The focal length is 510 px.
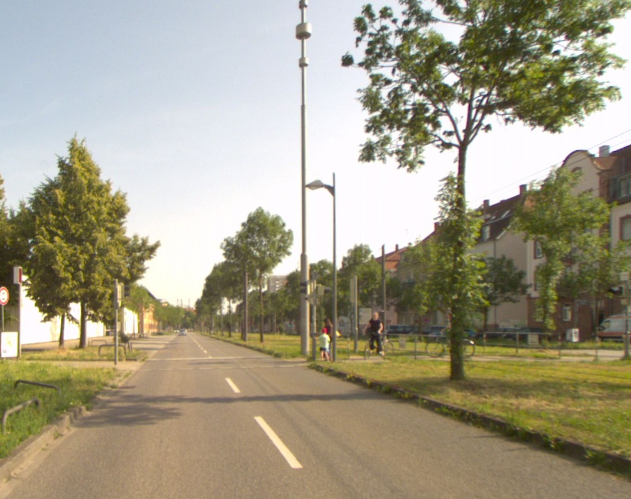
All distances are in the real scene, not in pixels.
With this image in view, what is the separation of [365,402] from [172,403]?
3988 mm

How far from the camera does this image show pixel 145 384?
1320 centimetres

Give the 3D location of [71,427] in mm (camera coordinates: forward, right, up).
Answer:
(7187, -3876, -2789)

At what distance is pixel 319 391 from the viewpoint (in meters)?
12.2

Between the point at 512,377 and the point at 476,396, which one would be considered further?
the point at 512,377

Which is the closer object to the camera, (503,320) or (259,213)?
(259,213)

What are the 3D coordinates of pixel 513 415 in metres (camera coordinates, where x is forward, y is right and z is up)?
(8.61, 2.90, -2.60)

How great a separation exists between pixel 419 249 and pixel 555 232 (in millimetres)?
11983

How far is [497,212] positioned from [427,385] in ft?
230

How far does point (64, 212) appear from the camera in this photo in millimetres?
23150

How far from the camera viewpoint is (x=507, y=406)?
376 inches

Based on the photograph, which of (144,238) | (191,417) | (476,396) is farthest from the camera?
(144,238)

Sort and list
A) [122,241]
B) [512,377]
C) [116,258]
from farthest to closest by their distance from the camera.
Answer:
[122,241]
[116,258]
[512,377]

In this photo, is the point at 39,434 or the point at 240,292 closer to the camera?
the point at 39,434

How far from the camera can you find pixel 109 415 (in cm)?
861

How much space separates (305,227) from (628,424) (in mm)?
15954

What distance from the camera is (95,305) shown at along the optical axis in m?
23.5

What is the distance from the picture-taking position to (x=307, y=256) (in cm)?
2284

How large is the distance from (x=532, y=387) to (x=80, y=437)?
401 inches

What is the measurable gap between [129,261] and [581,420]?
1011 inches

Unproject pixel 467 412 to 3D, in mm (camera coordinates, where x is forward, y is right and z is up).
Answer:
(8667, 2284, -2613)

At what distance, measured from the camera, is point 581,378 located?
49.7 ft

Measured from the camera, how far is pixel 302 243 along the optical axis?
22.9 m
